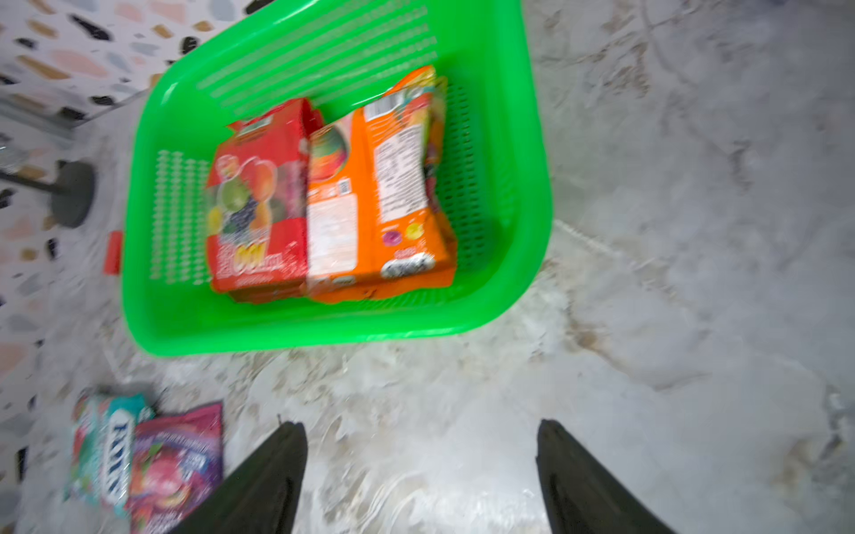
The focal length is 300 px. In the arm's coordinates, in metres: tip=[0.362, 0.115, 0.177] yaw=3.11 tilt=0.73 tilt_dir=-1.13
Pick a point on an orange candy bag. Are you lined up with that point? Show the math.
Orange candy bag: pixel (381, 236)
Going straight down, the gripper lands at: (499, 367)
Error right in the image ≈ -0.080 m
Error up in the image ≈ 0.096 m
Image right, in the arm's axes = (cos(yaw), sin(yaw)) = (cos(3.11), sin(3.11)) = (-1.000, 0.032)
Image up, in the arm's axes = (-sin(yaw), cos(yaw)) = (-0.032, -1.000)
Move = error right × image right + error up × image up = -0.080 × (-1.000, 0.032) + 0.096 × (-0.032, -1.000) = (0.077, -0.099) m
New position = tip + move = (0.362, 0.115) + (0.077, -0.099) = (0.439, 0.016) m
Distance to move = √(0.077² + (-0.099)²) = 0.125 m
Lined up (within 0.02 m)? 0.125 ≥ 0.02, so no
